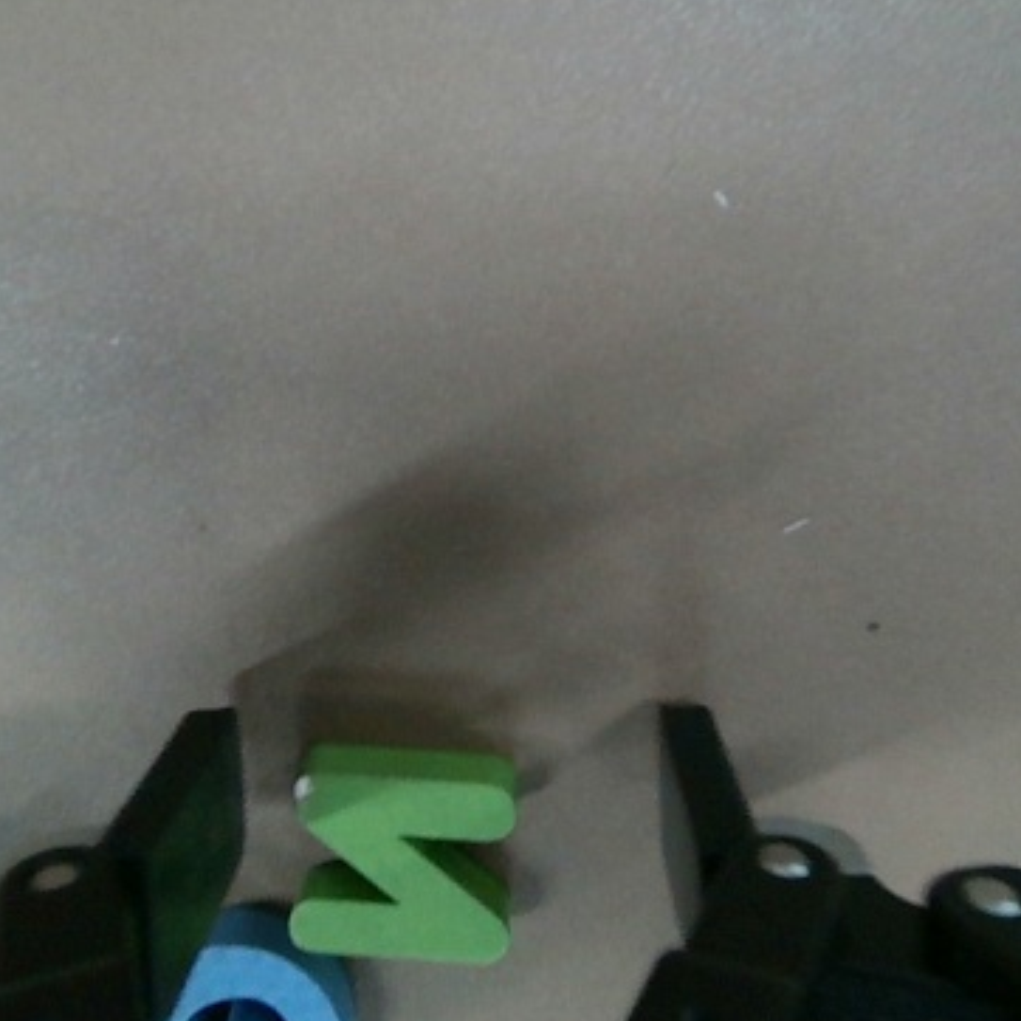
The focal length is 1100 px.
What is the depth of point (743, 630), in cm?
15.3
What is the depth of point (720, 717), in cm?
15.6
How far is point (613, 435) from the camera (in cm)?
14.7
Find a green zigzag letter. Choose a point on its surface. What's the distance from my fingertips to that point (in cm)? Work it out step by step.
Where the fingertips would meet: at (447, 754), depth ~ 16.4 cm
Green zigzag letter: at (404, 895), depth ~ 15.6 cm
Forward = object depth - fingertip depth = 15.6 - 16.4 = -0.8 cm
Right of the fingertips ~ -0.6 cm
Down from the fingertips ~ 1.8 cm
Distance = sqrt(forward**2 + right**2 + down**2) = sqrt((-0.8)**2 + (-0.6)**2 + 1.8**2) = 2.1 cm
